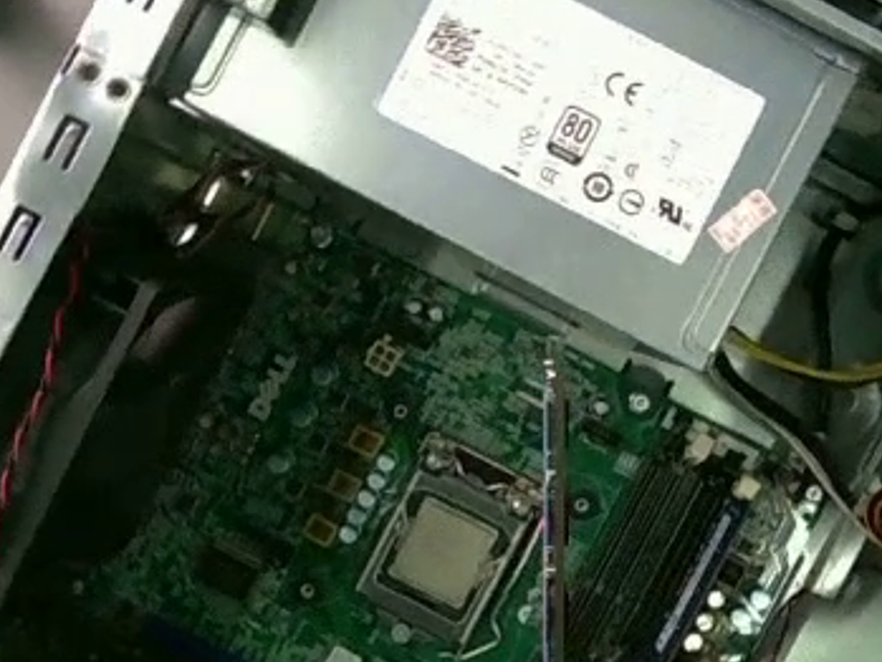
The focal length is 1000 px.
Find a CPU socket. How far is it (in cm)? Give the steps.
Location: (451, 544)
Edges: (404, 622), (482, 489)
Size in pixels = sqrt((482 - 404)**2 + (622 - 489)**2) = 154 px
Real size ~ 5.6 cm
Depth = focal length * real size / size in pixels = 1000 * 5.6 / 154 = 36.4 cm
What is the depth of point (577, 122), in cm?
22.6
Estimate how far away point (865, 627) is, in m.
0.384
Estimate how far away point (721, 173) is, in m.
0.226
